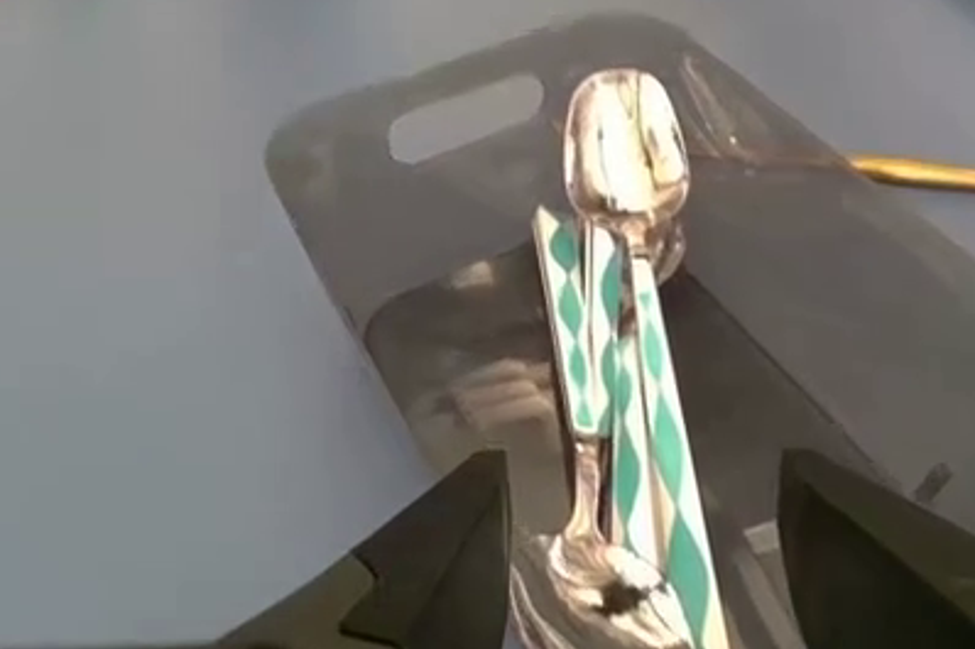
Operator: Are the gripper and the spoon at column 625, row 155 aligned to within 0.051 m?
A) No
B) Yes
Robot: B) Yes
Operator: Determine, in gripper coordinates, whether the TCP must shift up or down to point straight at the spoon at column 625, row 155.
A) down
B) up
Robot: B) up
